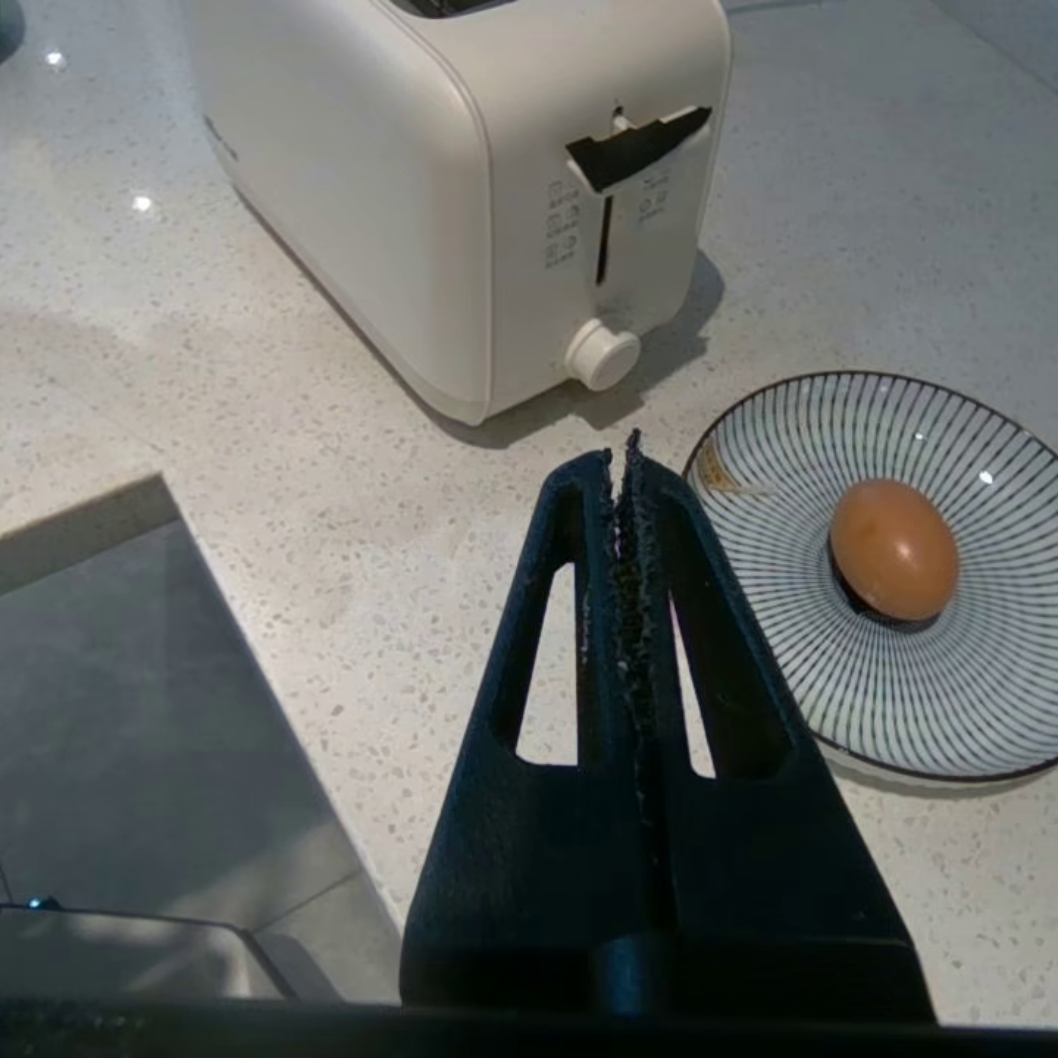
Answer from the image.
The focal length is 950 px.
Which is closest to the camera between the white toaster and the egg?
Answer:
white toaster
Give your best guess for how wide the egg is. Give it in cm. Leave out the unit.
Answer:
5.3
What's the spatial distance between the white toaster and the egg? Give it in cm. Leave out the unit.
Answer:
20.9
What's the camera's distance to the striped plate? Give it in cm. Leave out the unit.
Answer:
36.3
